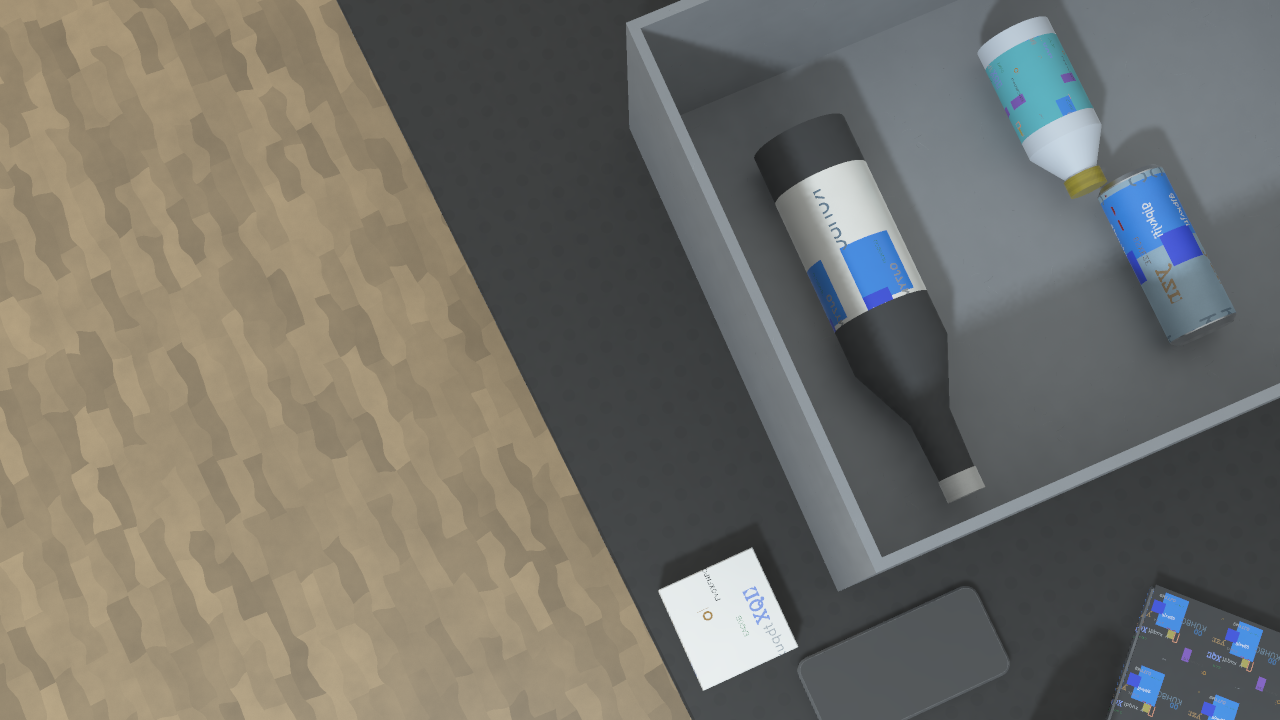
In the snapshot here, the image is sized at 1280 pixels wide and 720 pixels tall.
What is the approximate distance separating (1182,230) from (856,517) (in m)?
0.394

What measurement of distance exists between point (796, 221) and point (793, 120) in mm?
114

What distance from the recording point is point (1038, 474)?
4.283 feet

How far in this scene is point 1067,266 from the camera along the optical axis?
1.336 metres

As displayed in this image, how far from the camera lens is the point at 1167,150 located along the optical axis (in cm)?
135.3

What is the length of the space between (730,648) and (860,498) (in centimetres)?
15.5

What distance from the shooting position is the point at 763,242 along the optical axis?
1341 mm

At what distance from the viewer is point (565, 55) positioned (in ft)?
4.506

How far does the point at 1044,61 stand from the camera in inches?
51.36

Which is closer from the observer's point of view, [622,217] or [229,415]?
[622,217]

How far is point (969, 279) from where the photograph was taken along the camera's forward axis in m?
1.334

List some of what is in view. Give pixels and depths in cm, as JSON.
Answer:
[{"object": "box", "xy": [727, 618], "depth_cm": 125.9}]

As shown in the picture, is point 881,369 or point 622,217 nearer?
point 881,369

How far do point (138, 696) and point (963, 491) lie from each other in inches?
44.73

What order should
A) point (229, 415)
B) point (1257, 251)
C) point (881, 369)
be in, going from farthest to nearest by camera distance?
point (229, 415) > point (1257, 251) > point (881, 369)

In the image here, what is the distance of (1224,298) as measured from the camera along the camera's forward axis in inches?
50.50

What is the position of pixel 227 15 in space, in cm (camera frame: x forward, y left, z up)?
(213.7, 51.7, 43.1)

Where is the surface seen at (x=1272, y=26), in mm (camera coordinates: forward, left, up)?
(1372, -509, 268)
